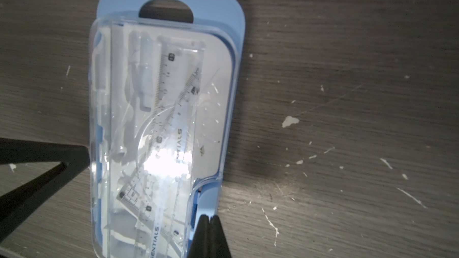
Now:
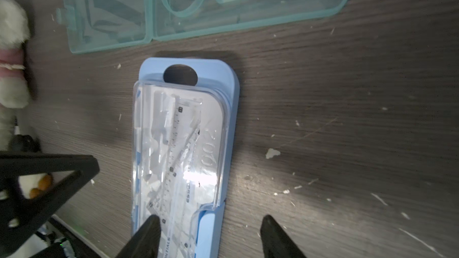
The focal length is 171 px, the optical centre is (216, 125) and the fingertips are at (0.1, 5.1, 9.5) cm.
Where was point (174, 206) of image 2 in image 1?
[160, 188]
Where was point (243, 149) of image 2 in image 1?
[256, 117]
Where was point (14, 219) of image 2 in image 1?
out of view
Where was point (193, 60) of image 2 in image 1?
out of view
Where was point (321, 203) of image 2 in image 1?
[333, 171]
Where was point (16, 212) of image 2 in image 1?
out of view
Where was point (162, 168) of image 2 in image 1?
[139, 143]
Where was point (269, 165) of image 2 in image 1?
[285, 135]
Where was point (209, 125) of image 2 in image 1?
[215, 78]
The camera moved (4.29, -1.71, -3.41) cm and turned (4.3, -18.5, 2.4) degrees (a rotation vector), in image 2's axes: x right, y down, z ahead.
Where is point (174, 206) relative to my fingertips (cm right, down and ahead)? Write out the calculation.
In image 1: (160, 188)
Lens distortion: small
With the camera's turn undone = (160, 188) rotated by (-4.3, 18.5, -2.4) degrees = (219, 201)
Parallax in x = 219 - 174 = 45 px
Pixels from centre = 219 - 216 = 3 px
Depth = (focal length × move right - pixels from centre × move ahead) / parallax = (171 × 4.29 - 3 × (-3.41)) / 45 = (733.59 - (-10.23)) / 45 = 743.82 / 45 = 16.5 cm
Right of the camera ≈ -4.0 cm
Down from the camera ≈ 7.3 cm
From the fingertips = (right, down, depth) - fingertips = (-4.0, 7.3, 16.5) - (0.1, 5.1, 9.5) = (-4.1, 2.2, 7.0) cm
If I closed now, would that point be between the fingertips? no
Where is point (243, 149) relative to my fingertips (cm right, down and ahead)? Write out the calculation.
In image 1: (256, 117)
Lens distortion: small
With the camera's turn undone = (256, 117) rotated by (-4.3, 18.5, -2.4) degrees = (321, 127)
Parallax in x = 321 - 243 = 78 px
Pixels from centre = 321 - 216 = 105 px
Depth = (focal length × move right - pixels from centre × move ahead) / parallax = (171 × 4.29 - 105 × (-3.41)) / 78 = (733.59 - (-358.05)) / 78 = 1091.64 / 78 = 14.0 cm
Right of the camera ≈ 2.3 cm
Down from the camera ≈ 1.8 cm
From the fingertips = (right, down, depth) - fingertips = (2.3, 1.8, 14.0) - (0.1, 5.1, 9.5) = (2.2, -3.3, 4.5) cm
If I closed now, would that point be between the fingertips? no
